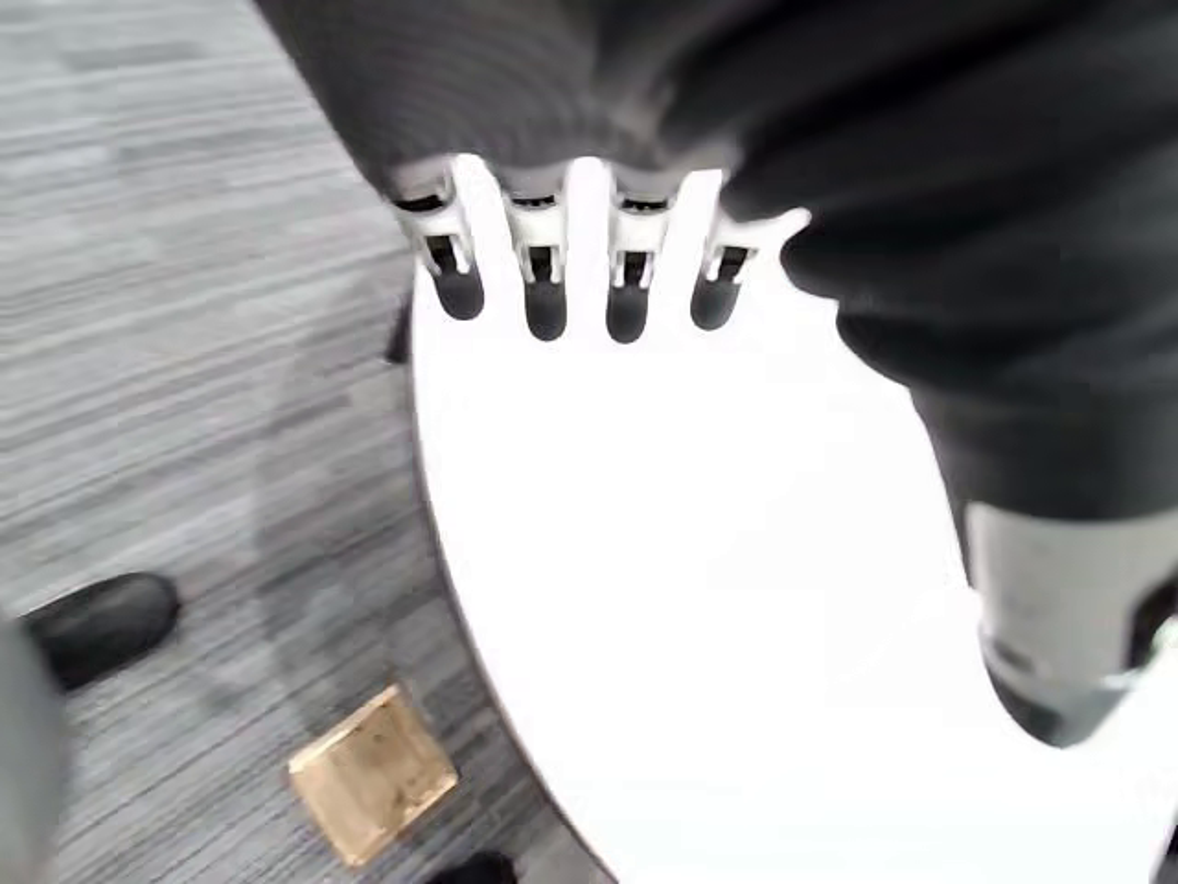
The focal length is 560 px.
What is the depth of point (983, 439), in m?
0.073
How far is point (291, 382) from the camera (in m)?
0.576
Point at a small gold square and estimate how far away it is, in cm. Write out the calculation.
Location: (374, 772)
Edges: (337, 724), (410, 824)
Apparent size = sqrt((410 - 337)^2 + (824 - 724)^2) = 124 px
Physical size ≈ 11.3 cm
Distance from the camera = focal length * physical size / apparent size = 560 * 11.3 / 124 = 51.0 cm
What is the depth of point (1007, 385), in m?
0.066
